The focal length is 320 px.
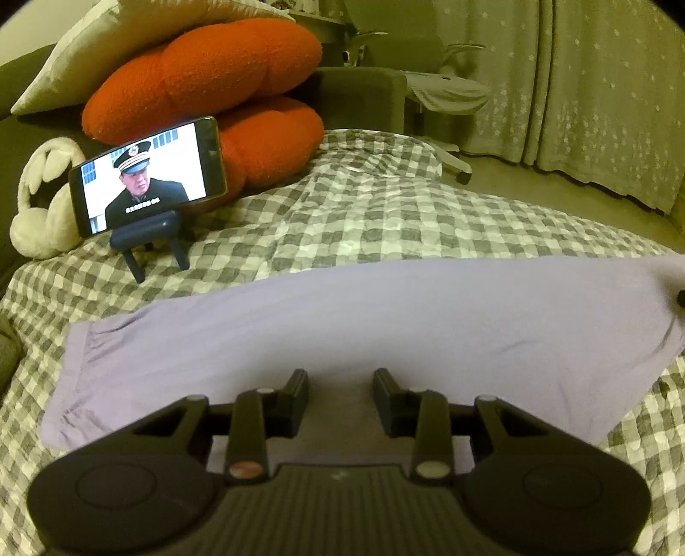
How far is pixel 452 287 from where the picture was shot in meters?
0.220

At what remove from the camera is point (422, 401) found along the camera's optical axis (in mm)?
94

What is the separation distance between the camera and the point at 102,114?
0.811 feet

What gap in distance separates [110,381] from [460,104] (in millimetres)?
1351

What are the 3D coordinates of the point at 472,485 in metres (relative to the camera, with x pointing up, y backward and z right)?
(-0.037, -0.054, 0.027)

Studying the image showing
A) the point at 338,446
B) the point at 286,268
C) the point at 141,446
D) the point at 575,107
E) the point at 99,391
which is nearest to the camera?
the point at 141,446

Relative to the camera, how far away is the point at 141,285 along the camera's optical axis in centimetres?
27.1

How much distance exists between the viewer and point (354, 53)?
1.093 meters

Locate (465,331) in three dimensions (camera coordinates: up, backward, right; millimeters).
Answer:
(-19, -193, 81)

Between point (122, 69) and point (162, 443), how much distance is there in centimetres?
41.8

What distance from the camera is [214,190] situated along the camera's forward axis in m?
0.257

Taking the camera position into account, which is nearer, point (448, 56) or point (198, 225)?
point (198, 225)

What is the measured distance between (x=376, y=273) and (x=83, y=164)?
0.984 ft

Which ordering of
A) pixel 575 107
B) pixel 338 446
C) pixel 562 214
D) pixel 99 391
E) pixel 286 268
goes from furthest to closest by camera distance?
pixel 575 107 → pixel 562 214 → pixel 286 268 → pixel 99 391 → pixel 338 446

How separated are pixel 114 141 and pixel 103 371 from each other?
0.948ft

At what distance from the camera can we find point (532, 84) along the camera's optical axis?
116.0 centimetres

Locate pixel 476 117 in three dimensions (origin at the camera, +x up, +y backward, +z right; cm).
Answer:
(100.3, -141.8, 74.6)

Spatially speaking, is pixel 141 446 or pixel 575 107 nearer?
pixel 141 446

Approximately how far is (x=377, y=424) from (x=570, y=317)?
0.558ft

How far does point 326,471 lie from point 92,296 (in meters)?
0.334

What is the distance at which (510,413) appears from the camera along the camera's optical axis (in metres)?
0.080

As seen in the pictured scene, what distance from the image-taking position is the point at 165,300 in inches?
9.04
